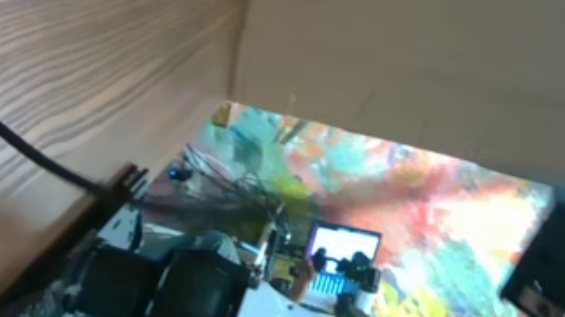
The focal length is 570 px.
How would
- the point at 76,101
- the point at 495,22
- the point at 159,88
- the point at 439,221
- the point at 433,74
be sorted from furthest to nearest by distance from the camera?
the point at 439,221 → the point at 433,74 → the point at 495,22 → the point at 159,88 → the point at 76,101

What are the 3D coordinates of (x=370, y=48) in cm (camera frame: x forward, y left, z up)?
(90.6, -14.3, 17.8)

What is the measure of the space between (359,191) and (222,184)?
625mm

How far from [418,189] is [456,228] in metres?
0.25

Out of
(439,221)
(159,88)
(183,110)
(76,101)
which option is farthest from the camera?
(439,221)

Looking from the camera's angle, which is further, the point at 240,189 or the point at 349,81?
the point at 240,189

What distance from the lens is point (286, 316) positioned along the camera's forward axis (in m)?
0.50

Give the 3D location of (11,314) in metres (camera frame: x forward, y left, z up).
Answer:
(0.085, 0.038, -0.022)

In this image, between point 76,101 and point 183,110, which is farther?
point 183,110

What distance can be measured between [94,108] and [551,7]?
0.67 m

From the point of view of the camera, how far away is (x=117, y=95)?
54.5 centimetres

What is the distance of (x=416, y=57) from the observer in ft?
2.93

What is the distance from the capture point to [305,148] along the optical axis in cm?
252.0

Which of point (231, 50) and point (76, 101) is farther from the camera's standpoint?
point (231, 50)

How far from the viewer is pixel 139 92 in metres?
0.60

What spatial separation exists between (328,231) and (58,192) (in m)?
2.12

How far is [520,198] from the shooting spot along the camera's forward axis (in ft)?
7.76

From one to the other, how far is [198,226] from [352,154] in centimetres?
76.5

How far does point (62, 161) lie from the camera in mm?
482

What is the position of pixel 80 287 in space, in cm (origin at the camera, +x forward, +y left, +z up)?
(49.7, 16.8, -10.7)

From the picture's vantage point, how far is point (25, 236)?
462 millimetres

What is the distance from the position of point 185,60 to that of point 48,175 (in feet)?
0.93

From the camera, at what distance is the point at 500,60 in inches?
34.01
